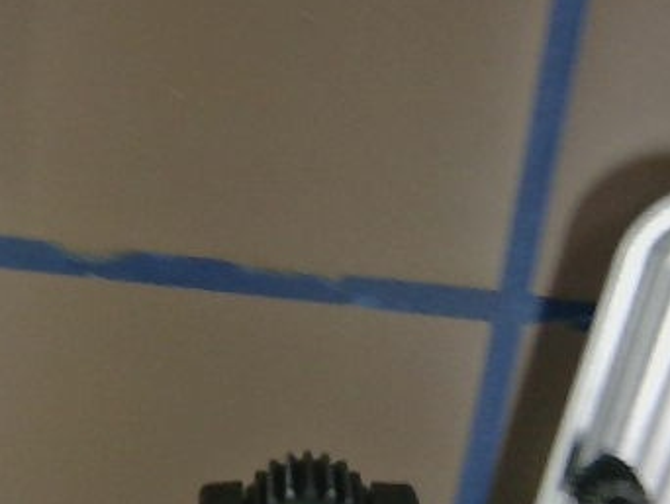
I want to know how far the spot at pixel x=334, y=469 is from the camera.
147 millimeters.
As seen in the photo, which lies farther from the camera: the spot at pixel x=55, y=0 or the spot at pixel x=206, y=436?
The spot at pixel x=206, y=436.
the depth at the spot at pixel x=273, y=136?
262 millimeters.
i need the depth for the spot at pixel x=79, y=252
267 millimeters.
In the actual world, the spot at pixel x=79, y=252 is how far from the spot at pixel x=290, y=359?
74 millimeters.
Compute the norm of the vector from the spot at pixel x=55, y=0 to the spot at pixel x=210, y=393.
129 millimeters.
